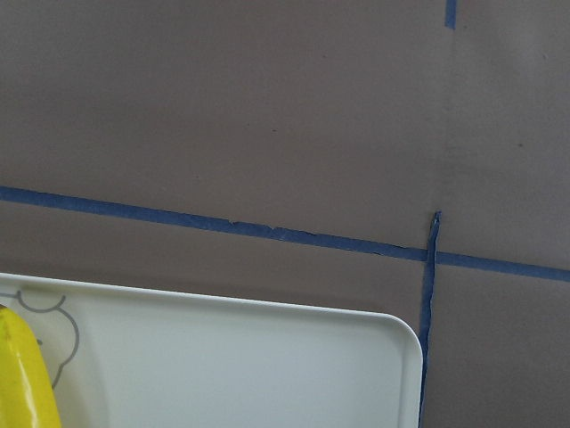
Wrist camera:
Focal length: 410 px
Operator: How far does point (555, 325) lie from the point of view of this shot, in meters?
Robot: 0.358 meters from the camera.
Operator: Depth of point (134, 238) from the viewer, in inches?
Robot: 11.9 inches, roughly.
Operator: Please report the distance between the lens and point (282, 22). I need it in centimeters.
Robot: The depth is 34.4 centimeters.
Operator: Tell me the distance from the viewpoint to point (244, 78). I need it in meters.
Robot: 0.332 meters from the camera.
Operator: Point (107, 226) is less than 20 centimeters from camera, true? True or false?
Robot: false
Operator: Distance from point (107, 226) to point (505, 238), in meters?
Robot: The distance is about 0.325 meters.
